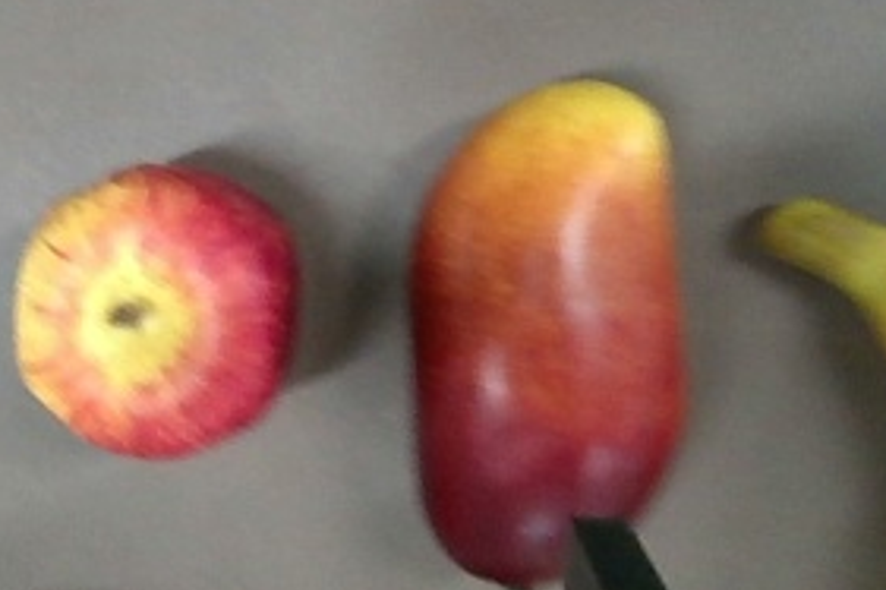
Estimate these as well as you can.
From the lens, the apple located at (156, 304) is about 11 inches away.
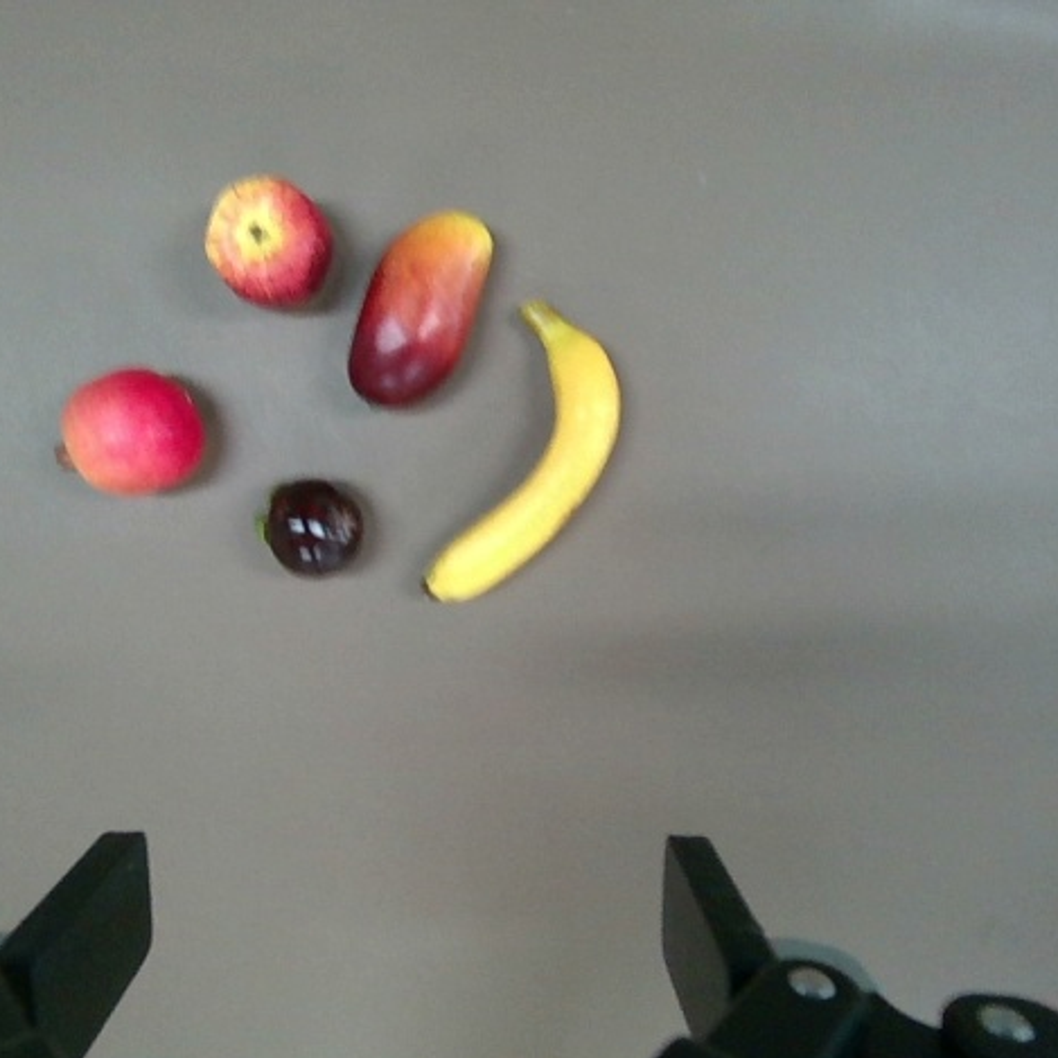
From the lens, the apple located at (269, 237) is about 19 inches away.
